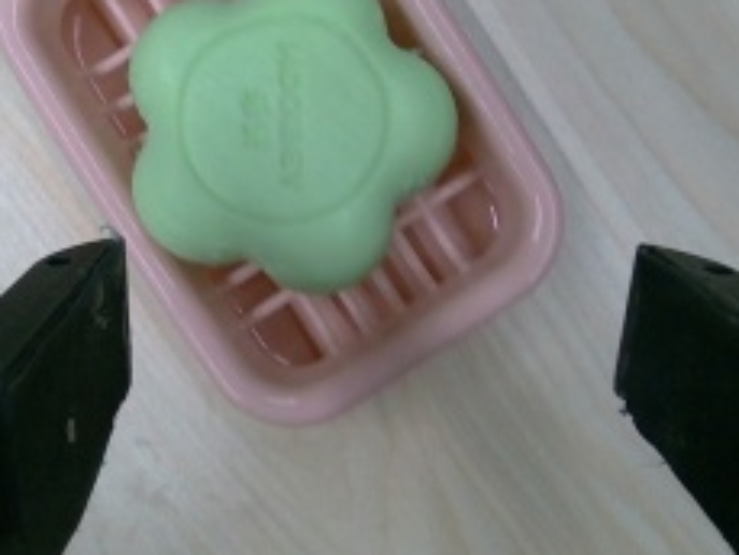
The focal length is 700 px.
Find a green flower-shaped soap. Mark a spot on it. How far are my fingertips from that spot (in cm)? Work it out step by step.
Where the fingertips would meet: at (361, 269), depth ≈ 11.2 cm
Green flower-shaped soap: at (298, 114), depth ≈ 12.9 cm
Ahead = object depth - fingertip depth = 12.9 - 11.2 = 1.7 cm
Right of the fingertips ≈ -1.0 cm
Down from the fingertips ≈ -2.8 cm
Straight-line distance = sqrt(ahead^2 + right^2 + down^2) = sqrt(1.7^2 + (-1.0)^2 + (-2.8)^2) = 3.4 cm
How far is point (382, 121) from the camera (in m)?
0.130
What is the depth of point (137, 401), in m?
0.183
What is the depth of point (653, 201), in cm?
17.9
